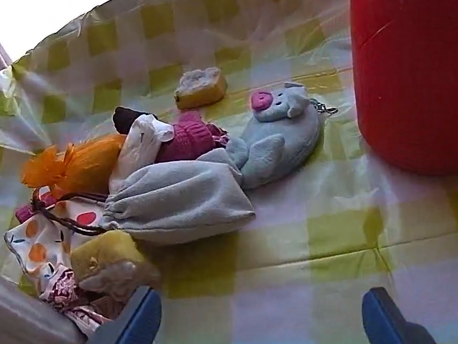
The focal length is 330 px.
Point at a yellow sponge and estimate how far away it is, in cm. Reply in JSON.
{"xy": [202, 86], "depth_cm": 39.5}
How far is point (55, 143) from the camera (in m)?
0.48
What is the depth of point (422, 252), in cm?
20.7
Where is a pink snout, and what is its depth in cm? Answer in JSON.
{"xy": [261, 99], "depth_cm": 31.1}
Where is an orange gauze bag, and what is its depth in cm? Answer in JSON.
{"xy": [82, 169], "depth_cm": 27.5}
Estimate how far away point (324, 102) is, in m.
0.34
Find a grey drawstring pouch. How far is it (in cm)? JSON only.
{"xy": [175, 201], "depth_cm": 23.6}
